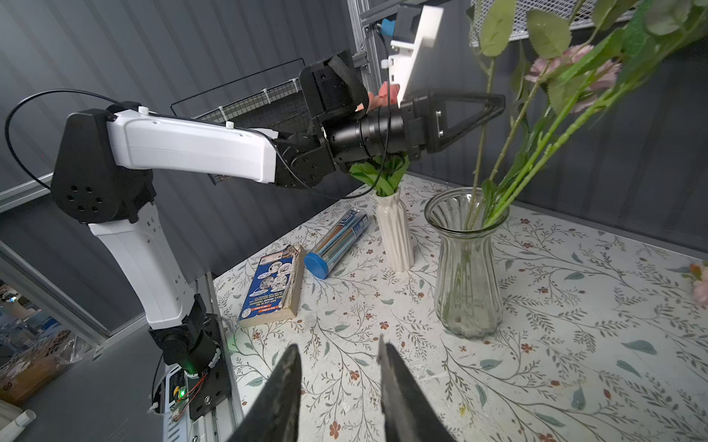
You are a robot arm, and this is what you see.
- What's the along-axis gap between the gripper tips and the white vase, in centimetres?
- 36.2 centimeters
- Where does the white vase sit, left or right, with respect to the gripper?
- right
